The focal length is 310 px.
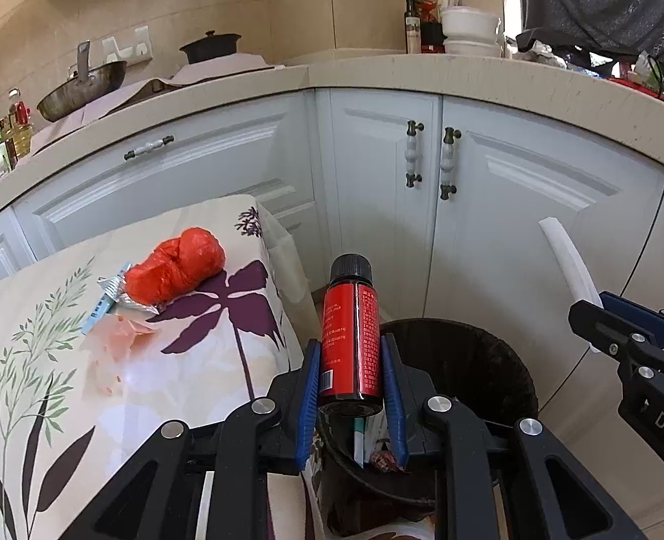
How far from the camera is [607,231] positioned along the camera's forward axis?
0.244 m

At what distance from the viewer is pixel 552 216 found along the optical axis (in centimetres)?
31.0

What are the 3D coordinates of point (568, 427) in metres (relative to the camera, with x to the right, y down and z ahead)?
(0.413, 0.280, 0.358)

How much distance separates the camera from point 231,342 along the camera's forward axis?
19.0 cm

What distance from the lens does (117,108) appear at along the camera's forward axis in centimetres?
47.6

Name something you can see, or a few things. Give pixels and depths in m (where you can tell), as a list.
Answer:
- black pot (210, 45): 0.659 m
- pale pink wrapper (113, 336): 0.161 m
- black cap (352, 269): 0.132 m
- beige counter (544, 82): 0.220 m
- crumpled red bag (175, 271): 0.222 m
- floral tablecloth (48, 386)

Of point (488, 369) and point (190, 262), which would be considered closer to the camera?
point (190, 262)

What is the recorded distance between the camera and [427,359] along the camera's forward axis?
0.430m

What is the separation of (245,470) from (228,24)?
52.28 inches

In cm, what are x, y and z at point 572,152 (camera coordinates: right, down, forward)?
(27.5, -13.8, 25.0)

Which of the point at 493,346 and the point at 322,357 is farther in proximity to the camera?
the point at 493,346

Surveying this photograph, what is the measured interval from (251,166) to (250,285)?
0.537 meters

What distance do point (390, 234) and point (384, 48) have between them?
61.0 centimetres

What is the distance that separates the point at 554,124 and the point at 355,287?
0.329 meters

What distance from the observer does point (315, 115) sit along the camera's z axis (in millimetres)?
703

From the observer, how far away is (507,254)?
1.309 feet

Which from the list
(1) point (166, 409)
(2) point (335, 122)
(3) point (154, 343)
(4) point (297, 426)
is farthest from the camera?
(2) point (335, 122)

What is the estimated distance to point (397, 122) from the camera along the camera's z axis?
0.486 metres
